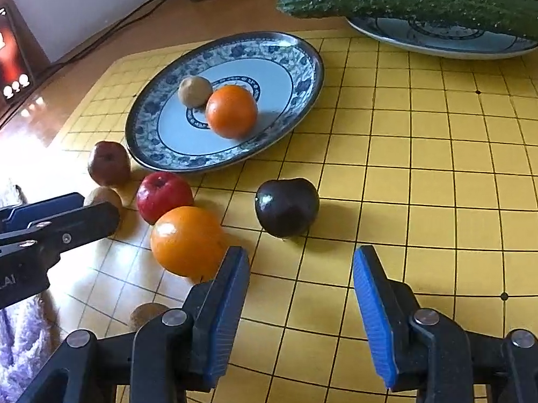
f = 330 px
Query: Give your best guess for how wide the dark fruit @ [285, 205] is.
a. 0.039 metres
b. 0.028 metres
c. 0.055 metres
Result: b. 0.028 metres
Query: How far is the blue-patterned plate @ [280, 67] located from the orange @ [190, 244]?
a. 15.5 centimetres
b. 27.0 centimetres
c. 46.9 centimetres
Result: a. 15.5 centimetres
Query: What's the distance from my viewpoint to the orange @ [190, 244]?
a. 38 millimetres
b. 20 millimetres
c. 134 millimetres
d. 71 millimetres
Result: c. 134 millimetres
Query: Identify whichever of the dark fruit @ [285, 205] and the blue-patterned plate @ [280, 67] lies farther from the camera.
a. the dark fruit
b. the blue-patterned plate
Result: b. the blue-patterned plate
